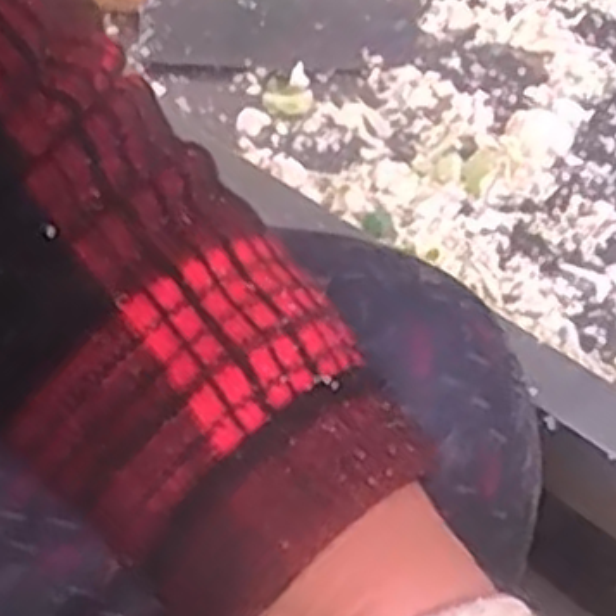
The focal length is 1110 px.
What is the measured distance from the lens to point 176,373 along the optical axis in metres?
0.319

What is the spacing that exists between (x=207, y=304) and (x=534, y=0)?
51.2 centimetres

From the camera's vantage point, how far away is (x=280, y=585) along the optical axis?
0.297 meters

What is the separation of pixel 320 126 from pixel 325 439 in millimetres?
374

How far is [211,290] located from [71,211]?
5.0cm

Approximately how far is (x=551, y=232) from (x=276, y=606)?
0.355m

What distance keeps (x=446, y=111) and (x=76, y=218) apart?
38.3 centimetres

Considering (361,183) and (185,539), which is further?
(361,183)

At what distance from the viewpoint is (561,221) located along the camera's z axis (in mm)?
617

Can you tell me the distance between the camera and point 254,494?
0.985 ft

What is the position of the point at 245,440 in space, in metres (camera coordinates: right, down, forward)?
(-0.017, 0.037, 0.310)

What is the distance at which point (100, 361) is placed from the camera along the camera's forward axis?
1.075 feet

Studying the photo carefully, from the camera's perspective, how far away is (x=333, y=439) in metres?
0.309

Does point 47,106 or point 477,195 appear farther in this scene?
point 477,195

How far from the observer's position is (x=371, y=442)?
0.310 m

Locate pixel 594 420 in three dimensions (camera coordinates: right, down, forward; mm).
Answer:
(113, 44, 449)

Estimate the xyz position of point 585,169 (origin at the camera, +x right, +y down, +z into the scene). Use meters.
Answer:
(0.160, -0.080, 0.645)

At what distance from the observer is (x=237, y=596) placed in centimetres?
30.5

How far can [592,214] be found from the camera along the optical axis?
0.622m

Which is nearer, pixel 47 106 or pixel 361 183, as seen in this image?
pixel 47 106

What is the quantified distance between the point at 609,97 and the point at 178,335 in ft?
1.485
